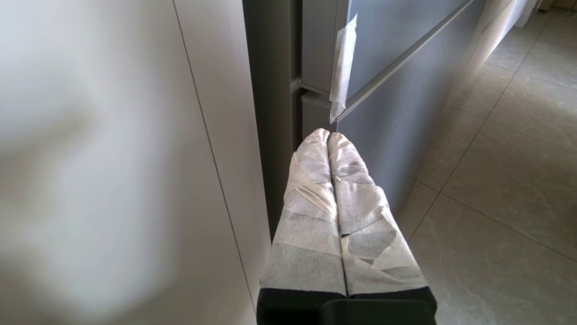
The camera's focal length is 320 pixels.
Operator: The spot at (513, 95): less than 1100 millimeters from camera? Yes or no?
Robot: no
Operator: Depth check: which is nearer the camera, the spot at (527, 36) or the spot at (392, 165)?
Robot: the spot at (392, 165)
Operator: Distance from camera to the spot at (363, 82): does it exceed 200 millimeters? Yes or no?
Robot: yes
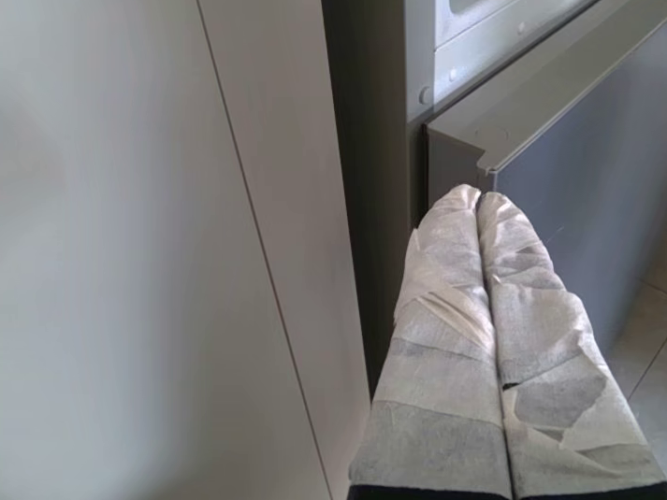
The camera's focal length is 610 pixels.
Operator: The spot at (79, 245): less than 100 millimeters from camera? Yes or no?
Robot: no
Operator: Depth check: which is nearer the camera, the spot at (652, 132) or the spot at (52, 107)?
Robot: the spot at (52, 107)
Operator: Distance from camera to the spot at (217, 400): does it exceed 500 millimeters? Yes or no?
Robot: no
